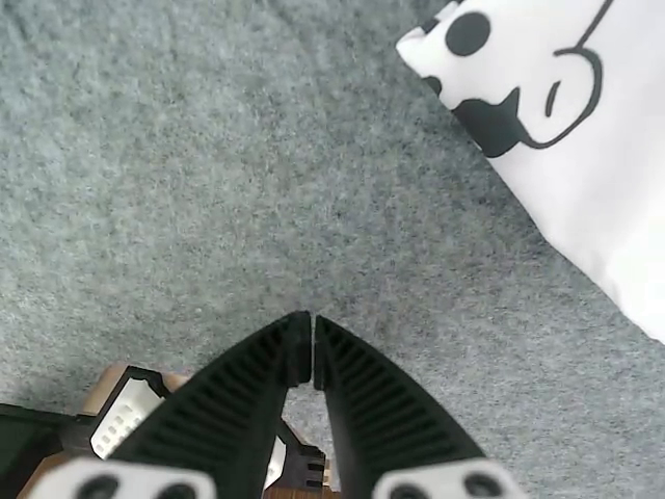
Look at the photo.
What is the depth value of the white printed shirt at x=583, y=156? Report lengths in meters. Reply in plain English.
That's 0.140 meters.
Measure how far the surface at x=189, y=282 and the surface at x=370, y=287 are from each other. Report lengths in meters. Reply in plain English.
I'd say 0.085 meters.
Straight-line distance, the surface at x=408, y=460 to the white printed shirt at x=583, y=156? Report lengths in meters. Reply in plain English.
Somewhere around 0.106 meters.
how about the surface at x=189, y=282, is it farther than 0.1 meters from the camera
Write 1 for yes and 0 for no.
1
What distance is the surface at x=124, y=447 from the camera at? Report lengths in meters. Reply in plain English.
Roughly 0.081 meters from the viewpoint.
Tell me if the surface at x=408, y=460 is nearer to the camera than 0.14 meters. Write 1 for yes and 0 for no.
1
